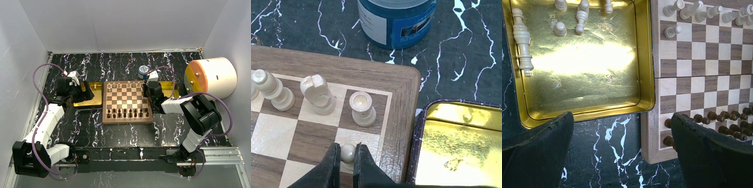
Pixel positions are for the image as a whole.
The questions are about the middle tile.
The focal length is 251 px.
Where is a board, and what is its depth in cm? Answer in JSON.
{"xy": [262, 137], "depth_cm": 18.1}
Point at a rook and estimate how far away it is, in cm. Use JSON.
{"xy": [362, 107], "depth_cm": 15.0}
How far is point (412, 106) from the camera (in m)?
0.179
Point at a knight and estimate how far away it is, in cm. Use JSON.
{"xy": [317, 93], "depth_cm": 15.5}
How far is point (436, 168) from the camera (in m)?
0.185
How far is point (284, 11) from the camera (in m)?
0.241
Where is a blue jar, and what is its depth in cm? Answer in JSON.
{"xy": [398, 7], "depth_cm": 17.0}
